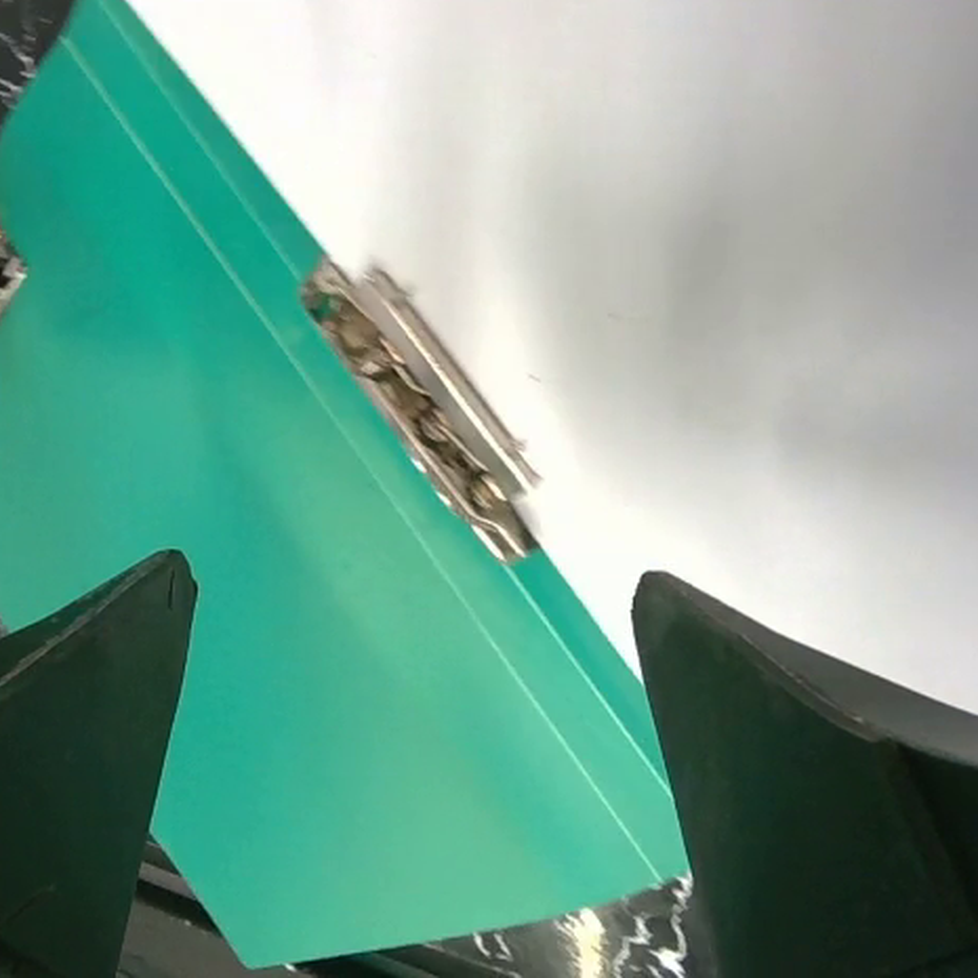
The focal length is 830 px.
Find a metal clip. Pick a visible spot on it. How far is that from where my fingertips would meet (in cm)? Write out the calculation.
Where the fingertips would meet: at (404, 589), depth ≈ 14.9 cm
Metal clip: at (455, 436), depth ≈ 22.6 cm
Forward = object depth - fingertip depth = 22.6 - 14.9 = 7.7 cm
Right of the fingertips ≈ 1.3 cm
Down from the fingertips ≈ -3.2 cm
Distance = sqrt(forward^2 + right^2 + down^2) = sqrt(7.7^2 + 1.3^2 + (-3.2)^2) = 8.4 cm
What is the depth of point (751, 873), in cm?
9.5
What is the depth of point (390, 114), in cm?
20.6
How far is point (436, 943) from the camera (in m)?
0.316
